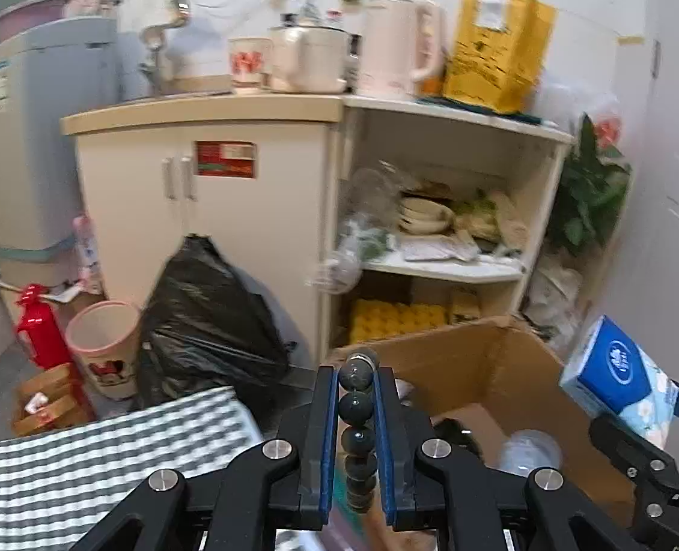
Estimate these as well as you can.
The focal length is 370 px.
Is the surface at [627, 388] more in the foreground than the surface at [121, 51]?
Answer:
yes
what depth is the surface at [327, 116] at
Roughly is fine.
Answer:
Close to 653 mm.
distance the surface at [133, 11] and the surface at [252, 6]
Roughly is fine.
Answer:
Somewhere around 480 mm.
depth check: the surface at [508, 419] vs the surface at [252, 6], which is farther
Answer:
The surface at [252, 6], by depth.
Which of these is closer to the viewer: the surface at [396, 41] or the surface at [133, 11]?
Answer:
Pretty sure it's the surface at [396, 41].
